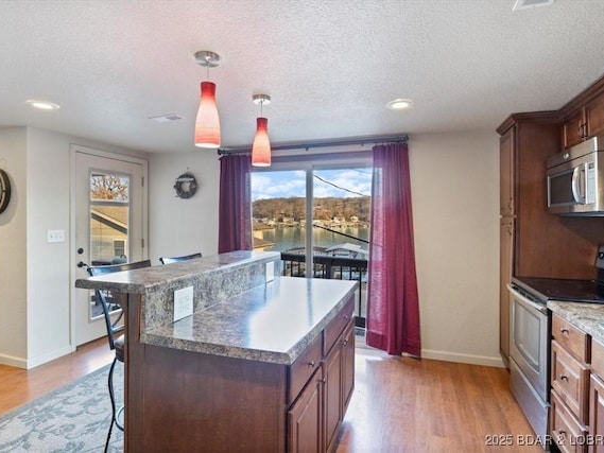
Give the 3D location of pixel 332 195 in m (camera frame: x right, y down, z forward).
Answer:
(0.34, -0.34, 3.92)

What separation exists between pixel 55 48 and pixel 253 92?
3.53ft

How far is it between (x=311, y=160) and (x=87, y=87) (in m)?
2.23

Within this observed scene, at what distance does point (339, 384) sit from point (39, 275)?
118 inches

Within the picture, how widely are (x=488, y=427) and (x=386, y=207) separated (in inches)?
76.7

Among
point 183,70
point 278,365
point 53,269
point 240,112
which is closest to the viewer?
point 278,365

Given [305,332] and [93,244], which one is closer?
[305,332]

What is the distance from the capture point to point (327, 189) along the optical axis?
12.9 feet

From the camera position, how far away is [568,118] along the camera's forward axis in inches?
103

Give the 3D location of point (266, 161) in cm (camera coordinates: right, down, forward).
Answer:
(-22, -40, 216)

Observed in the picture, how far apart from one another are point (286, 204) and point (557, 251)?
2593 millimetres

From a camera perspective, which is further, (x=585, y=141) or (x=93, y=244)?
(x=93, y=244)

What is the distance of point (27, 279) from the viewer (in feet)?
10.4

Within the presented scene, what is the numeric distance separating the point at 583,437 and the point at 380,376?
157 centimetres

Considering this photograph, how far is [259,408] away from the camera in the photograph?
4.25 ft

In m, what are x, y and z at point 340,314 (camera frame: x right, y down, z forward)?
(0.22, 0.52, 2.07)

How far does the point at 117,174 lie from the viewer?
13.6 ft

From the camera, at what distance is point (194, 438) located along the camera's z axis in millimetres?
1367

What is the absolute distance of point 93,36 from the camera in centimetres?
161

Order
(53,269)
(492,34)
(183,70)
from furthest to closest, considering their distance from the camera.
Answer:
(53,269) > (183,70) > (492,34)

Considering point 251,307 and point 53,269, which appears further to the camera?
point 53,269

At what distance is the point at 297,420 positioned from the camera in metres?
1.35

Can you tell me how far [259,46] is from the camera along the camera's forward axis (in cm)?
170
